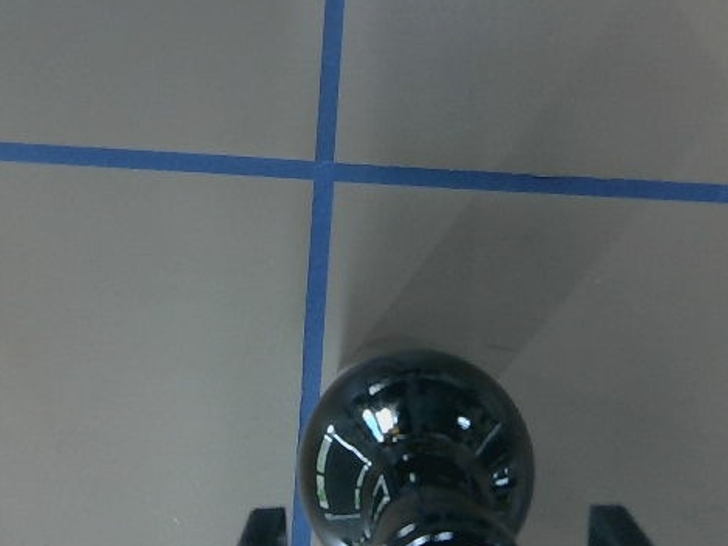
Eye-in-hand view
[request] Do you think the spot at (603, 515) or the spot at (413, 145) is closer to the camera?
[reply] the spot at (603, 515)
[request] Do you think the spot at (218, 76) or the spot at (351, 483) is closer to the camera?
[reply] the spot at (351, 483)
[request] Say the depth of the spot at (551, 436). No need to be exact. Spell it out.
[reply] thirty-seven centimetres
